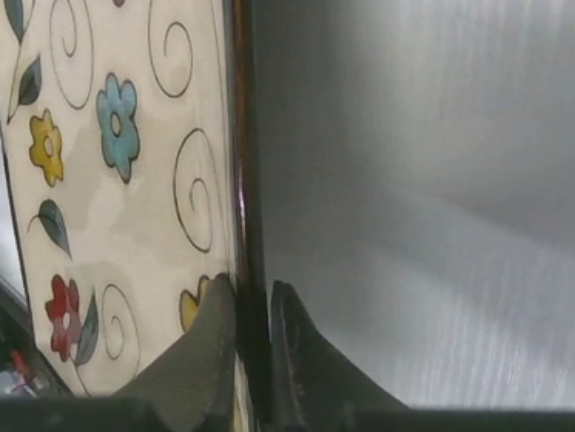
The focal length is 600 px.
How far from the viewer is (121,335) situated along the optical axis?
0.221 m

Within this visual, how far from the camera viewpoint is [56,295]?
0.271 meters

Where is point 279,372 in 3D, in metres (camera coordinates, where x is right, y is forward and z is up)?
(-0.001, 0.089, -0.023)

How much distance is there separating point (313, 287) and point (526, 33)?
97mm

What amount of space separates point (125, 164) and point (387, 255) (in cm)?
9.2

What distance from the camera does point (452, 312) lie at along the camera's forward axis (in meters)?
0.147

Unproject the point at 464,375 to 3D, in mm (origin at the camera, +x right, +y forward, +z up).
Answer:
(43, 147, -39)

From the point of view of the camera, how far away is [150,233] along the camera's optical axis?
0.624ft

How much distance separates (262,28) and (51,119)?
11.7 centimetres

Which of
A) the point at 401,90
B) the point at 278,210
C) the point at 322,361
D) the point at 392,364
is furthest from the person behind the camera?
the point at 278,210

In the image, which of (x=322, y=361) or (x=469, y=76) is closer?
(x=322, y=361)

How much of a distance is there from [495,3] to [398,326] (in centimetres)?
8.3

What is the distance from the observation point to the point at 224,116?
0.141m

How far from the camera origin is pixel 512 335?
0.445ft

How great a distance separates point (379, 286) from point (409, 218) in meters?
0.024

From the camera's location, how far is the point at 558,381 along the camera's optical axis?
13.0 centimetres

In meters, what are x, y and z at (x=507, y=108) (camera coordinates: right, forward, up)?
(0.044, 0.123, 0.021)

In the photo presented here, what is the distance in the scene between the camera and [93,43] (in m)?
0.201

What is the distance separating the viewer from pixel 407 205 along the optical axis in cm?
15.0

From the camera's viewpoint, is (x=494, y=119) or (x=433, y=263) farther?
(x=433, y=263)

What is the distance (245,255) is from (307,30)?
62 millimetres

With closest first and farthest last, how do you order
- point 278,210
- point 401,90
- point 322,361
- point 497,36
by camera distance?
1. point 322,361
2. point 497,36
3. point 401,90
4. point 278,210

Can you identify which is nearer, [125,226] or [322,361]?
[322,361]
